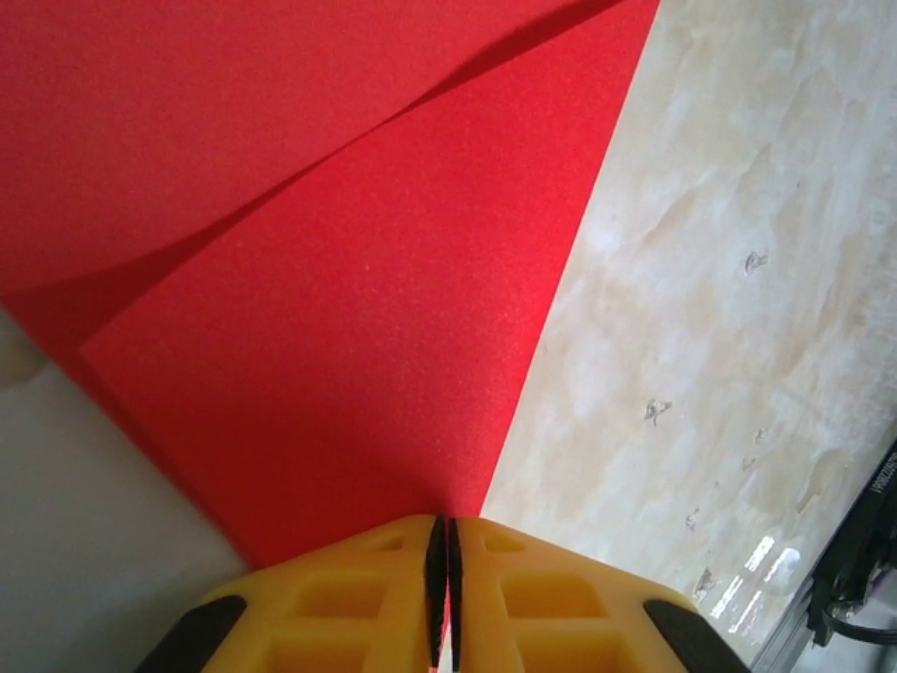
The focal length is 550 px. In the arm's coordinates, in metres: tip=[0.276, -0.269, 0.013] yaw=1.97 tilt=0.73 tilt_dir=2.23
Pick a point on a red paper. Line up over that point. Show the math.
Red paper: at (323, 372)
Spot straight below the gripper: (438, 538)
Offset right in the picture ≈ -0.021 m
Offset up in the picture ≈ 0.035 m
Picture right, in the arm's axes = (cos(yaw), sin(yaw)) = (cos(1.97), sin(1.97)) = (-0.389, 0.921)
Picture up, in the arm's axes = (-sin(yaw), cos(yaw)) = (-0.921, -0.389)
Move = offset right × picture right + offset up × picture up = -0.021 × (-0.389, 0.921) + 0.035 × (-0.921, -0.389) = (-0.024, -0.033) m
New position = tip + move = (0.276, -0.269) + (-0.024, -0.033) = (0.252, -0.302) m
Length of the move = √((-0.024)² + (-0.033)²) = 0.041 m
Lined up before moving (within 0.02 m)? 0.041 ≥ 0.02, so no
